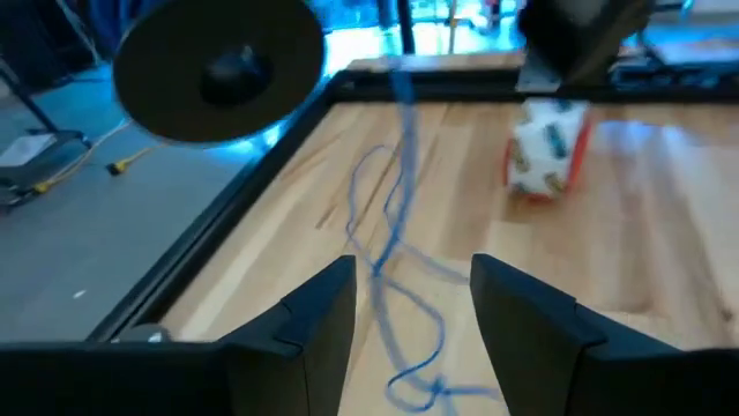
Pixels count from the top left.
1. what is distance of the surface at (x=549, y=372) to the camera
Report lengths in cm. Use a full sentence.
Relative to the camera, the surface at (x=549, y=372) sits at a depth of 6.5 cm.
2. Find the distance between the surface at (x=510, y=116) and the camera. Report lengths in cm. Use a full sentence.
The z-distance from the camera to the surface at (x=510, y=116) is 48.2 cm.
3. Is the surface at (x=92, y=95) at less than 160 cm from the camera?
No
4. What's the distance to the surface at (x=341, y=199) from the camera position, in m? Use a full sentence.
Relative to the camera, the surface at (x=341, y=199) sits at a depth of 0.429 m.
